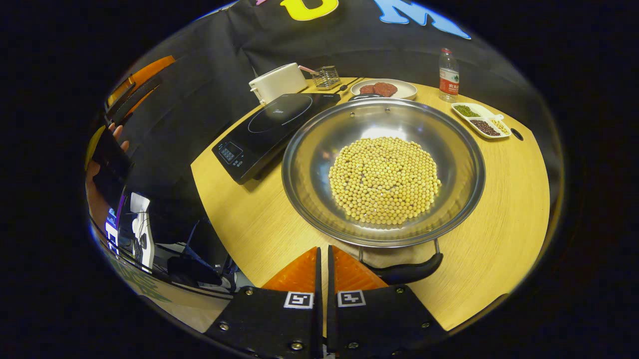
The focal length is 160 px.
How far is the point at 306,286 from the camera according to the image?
7.8 cm

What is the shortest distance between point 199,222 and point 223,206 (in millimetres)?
733

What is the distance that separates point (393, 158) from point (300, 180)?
0.148 metres

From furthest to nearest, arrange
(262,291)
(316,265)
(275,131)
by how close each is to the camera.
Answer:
1. (275,131)
2. (316,265)
3. (262,291)

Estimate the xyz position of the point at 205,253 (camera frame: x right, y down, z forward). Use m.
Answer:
(-0.613, 0.422, 0.611)

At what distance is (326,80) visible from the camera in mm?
481

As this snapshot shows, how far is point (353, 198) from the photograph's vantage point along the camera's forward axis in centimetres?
21.4

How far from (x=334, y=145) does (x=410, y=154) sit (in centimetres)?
13.1

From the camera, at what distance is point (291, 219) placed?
0.236 m

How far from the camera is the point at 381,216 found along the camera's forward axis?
0.188 metres

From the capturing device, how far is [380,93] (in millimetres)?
368

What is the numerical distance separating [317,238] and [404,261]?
0.122 metres

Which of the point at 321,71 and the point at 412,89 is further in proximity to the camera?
the point at 321,71

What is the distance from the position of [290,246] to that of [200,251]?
81.3cm

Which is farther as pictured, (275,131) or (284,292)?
(275,131)

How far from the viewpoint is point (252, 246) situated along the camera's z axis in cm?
22.1

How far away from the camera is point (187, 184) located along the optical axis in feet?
2.352

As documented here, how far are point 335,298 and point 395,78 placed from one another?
716 millimetres

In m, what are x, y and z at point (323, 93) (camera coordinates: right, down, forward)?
(0.009, -0.277, 0.374)

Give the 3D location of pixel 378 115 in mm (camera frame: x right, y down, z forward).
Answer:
(106, -142, 256)

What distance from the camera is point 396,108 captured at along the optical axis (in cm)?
23.4

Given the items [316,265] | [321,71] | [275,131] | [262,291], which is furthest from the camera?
[321,71]
